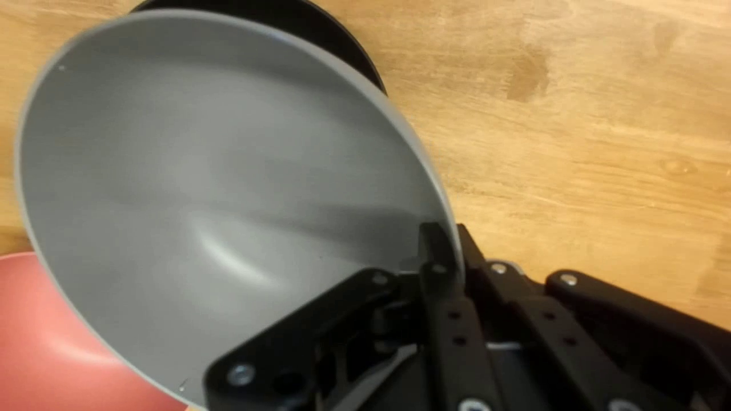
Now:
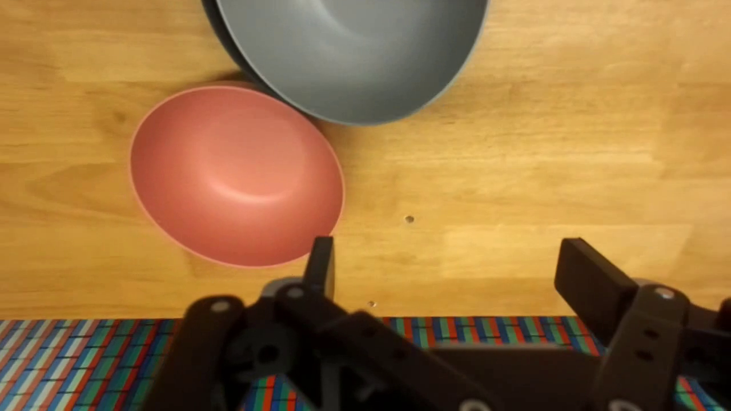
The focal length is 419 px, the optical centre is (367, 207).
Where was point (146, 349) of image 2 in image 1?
out of view
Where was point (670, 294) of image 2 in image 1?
on the gripper
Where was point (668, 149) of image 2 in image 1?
hidden
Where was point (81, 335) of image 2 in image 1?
out of view
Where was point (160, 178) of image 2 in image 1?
out of view
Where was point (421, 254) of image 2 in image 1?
out of view
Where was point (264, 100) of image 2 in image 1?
hidden
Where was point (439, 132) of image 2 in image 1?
hidden
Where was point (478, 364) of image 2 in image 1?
on the gripper
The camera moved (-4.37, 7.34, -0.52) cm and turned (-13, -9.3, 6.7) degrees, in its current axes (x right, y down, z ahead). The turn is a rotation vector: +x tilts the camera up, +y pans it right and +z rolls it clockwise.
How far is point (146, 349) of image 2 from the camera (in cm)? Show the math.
In image 1: out of view, so can't triangulate
Depth by eye ≈ 84.6 cm
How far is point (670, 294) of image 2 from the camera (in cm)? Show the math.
In image 1: it moves with the camera, so can't triangulate
Depth by eye ≈ 11.4 cm
